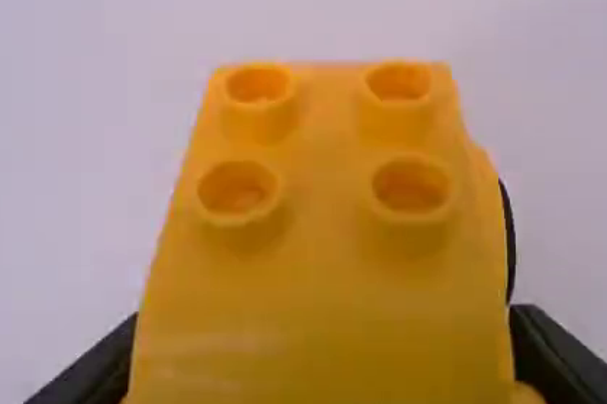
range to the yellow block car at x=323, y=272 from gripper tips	4 cm.
